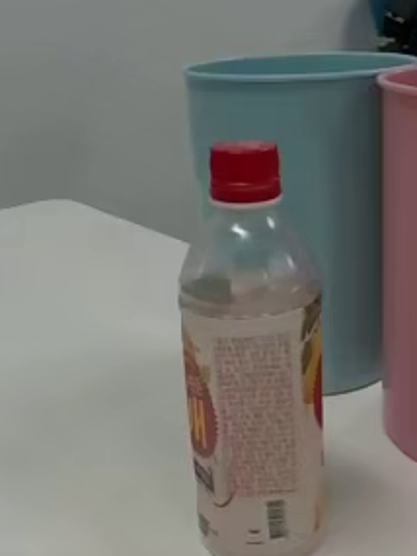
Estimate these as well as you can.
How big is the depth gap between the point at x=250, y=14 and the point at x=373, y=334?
The point at x=250, y=14 is farther by 4.5 feet.
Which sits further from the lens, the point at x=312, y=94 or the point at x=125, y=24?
That would be the point at x=125, y=24.
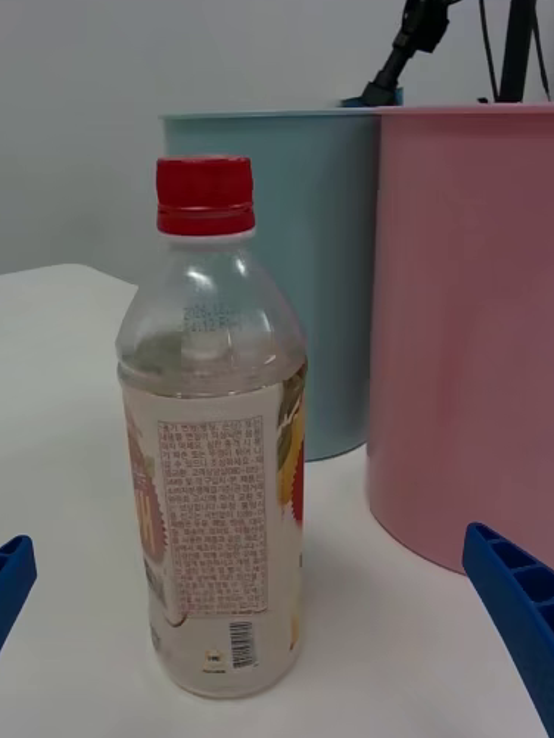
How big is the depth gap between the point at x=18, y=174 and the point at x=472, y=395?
The point at x=18, y=174 is farther by 3.5 feet.
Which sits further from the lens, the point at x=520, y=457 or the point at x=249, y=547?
That would be the point at x=520, y=457.
